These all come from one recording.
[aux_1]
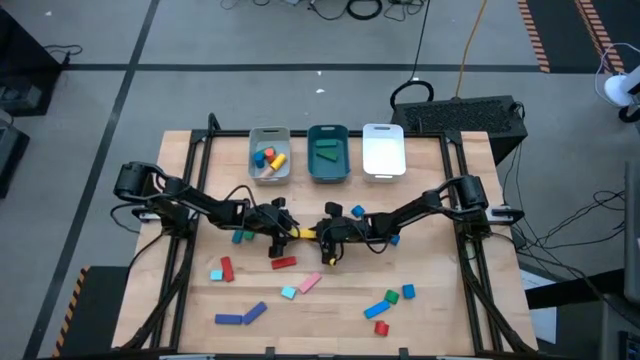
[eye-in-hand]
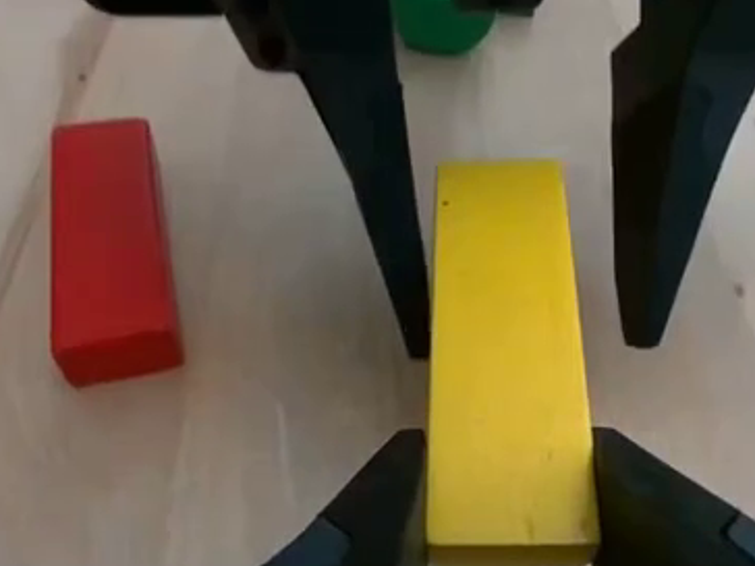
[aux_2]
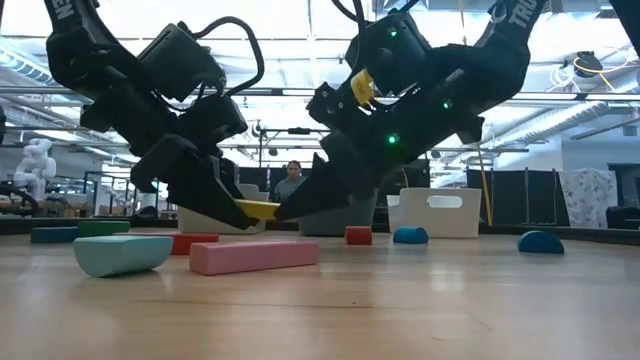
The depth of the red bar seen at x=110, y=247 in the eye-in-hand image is 152 mm.
